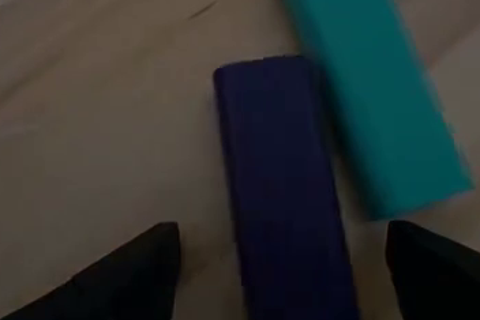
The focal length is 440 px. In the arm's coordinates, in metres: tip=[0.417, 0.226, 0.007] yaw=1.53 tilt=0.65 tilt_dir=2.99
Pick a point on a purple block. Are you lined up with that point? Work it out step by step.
Purple block: at (289, 224)
Spot straight below the gripper: (285, 241)
Offset right in the picture ≈ -0.001 m
Offset up in the picture ≈ 0.002 m
Picture right, in the arm's axes = (cos(yaw), sin(yaw)) = (cos(1.53), sin(1.53)) = (0.041, 0.999)
Picture up, in the arm's axes = (-sin(yaw), cos(yaw)) = (-0.999, 0.041)
Move = offset right × picture right + offset up × picture up = -0.001 × (0.041, 0.999) + 0.002 × (-0.999, 0.041) = (-0.002, -0.001) m
New position = tip + move = (0.417, 0.226) + (-0.002, -0.001) = (0.415, 0.225) m
Length of the move = √((-0.002)² + (-0.001)²) = 0.002 m
Lined up (within 0.02 m)? 0.002 < 0.02, so yes
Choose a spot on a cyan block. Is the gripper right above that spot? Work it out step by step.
Cyan block: at (371, 72)
Spot straight below the gripper: (285, 241)
Offset right in the picture ≈ 0.019 m
Offset up in the picture ≈ 0.038 m
Picture right, in the arm's axes = (cos(yaw), sin(yaw)) = (cos(1.53), sin(1.53)) = (0.041, 0.999)
Picture up, in the arm's axes = (-sin(yaw), cos(yaw)) = (-0.999, 0.041)
Move = offset right × picture right + offset up × picture up = 0.019 × (0.041, 0.999) + 0.038 × (-0.999, 0.041) = (-0.037, 0.021) m
New position = tip + move = (0.417, 0.226) + (-0.037, 0.021) = (0.380, 0.247) m
Length of the move = √((-0.037)² + 0.021²) = 0.043 m
Lined up (within 0.02 m)? 0.043 ≥ 0.02, so no
